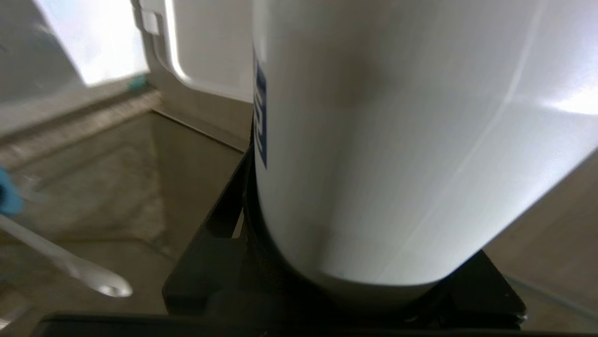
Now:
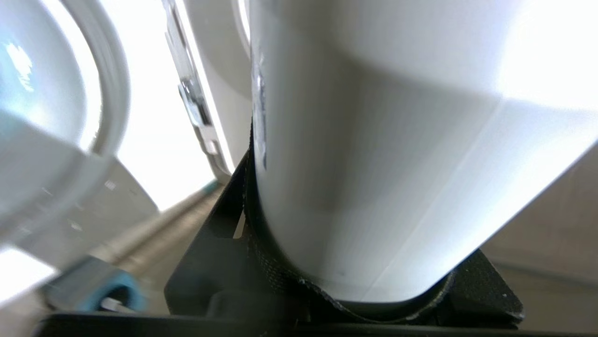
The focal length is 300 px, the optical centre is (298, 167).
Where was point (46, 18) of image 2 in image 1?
out of view
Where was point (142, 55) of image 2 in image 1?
out of view
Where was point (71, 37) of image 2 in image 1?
out of view
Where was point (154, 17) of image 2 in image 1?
out of view
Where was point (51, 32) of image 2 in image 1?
out of view
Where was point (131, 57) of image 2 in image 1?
out of view
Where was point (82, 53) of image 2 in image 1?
out of view
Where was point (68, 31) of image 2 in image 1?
out of view
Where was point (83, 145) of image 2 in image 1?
out of view
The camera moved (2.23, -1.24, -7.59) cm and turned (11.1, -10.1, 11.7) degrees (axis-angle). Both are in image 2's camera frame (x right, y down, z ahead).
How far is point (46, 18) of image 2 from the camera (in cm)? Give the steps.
In image 1: out of view, so can't triangulate
Depth: about 31.1 cm
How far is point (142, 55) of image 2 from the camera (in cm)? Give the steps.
In image 1: out of view, so can't triangulate
Depth: about 32.7 cm
